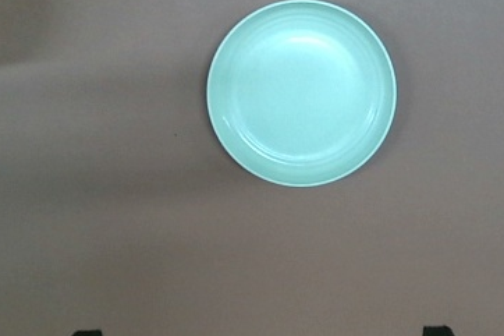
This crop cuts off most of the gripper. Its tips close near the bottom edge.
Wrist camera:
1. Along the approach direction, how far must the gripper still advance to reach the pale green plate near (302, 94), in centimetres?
41.8
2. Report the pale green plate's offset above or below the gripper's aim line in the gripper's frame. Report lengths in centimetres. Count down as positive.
-4.6
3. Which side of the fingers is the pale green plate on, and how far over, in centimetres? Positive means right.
+0.7
